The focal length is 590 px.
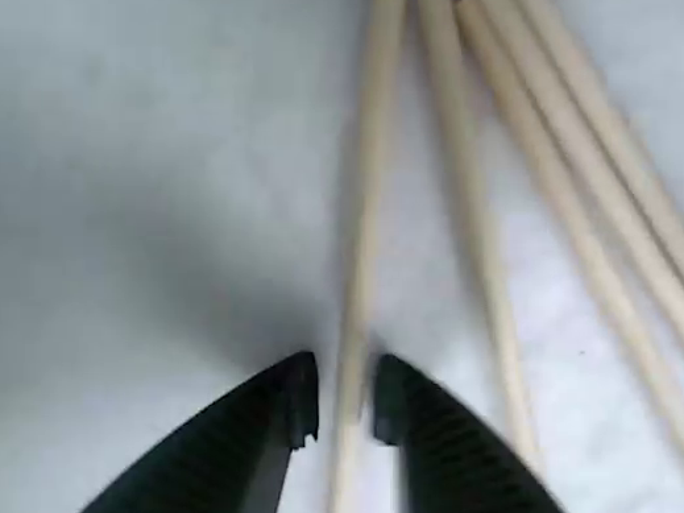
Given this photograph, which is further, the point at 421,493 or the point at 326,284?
the point at 326,284

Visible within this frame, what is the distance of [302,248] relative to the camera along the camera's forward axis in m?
0.127

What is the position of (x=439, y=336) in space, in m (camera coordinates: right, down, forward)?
(0.022, 0.018, 0.133)

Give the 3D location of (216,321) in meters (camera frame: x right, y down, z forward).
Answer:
(-0.027, 0.014, 0.130)

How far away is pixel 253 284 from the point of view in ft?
0.421

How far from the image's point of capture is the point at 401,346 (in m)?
0.133

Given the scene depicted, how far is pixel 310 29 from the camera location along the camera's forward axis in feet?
0.381

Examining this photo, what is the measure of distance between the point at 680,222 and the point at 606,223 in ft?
0.049

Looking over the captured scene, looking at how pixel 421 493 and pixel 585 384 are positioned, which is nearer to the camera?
pixel 421 493

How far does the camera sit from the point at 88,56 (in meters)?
0.116

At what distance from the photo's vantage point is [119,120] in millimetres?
119

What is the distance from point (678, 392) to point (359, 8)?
0.358 feet

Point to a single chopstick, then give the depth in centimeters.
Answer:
(370, 224), 12.6 centimeters

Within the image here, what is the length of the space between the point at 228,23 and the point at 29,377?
0.086m

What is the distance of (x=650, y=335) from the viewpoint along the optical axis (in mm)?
131

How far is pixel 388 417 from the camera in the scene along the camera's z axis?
0.113m

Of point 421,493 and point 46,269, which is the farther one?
point 46,269

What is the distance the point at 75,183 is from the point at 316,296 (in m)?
0.054
